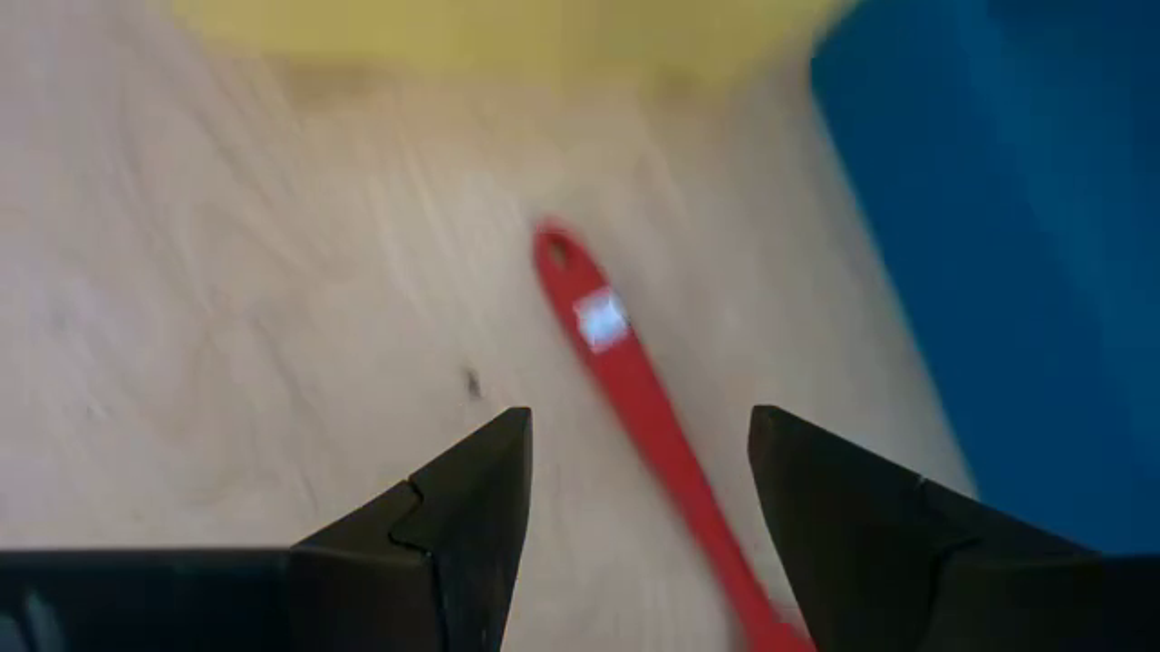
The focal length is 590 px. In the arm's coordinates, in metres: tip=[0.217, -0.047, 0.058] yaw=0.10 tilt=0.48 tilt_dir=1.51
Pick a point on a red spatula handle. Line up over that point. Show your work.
Red spatula handle: at (628, 392)
Going straight down, the gripper lands at: (598, 415)
Gap right in the picture ≈ 0.008 m
Gap up in the picture ≈ 0.007 m
Picture right, in the arm's axes = (cos(yaw), sin(yaw)) = (cos(0.10), sin(0.10)) = (0.995, 0.100)
Picture up, in the arm's axes = (-sin(yaw), cos(yaw)) = (-0.100, 0.995)
Move = gap right × picture right + gap up × picture up = 0.008 × (0.995, 0.100) + 0.007 × (-0.100, 0.995) = (0.007, 0.008) m
New position = tip + move = (0.217, -0.047) + (0.007, 0.008) = (0.224, -0.039) m
Distance to move = √(0.007² + 0.008²) = 0.011 m
Lined up before moving (within 0.02 m)? 0.011 < 0.02, so yes
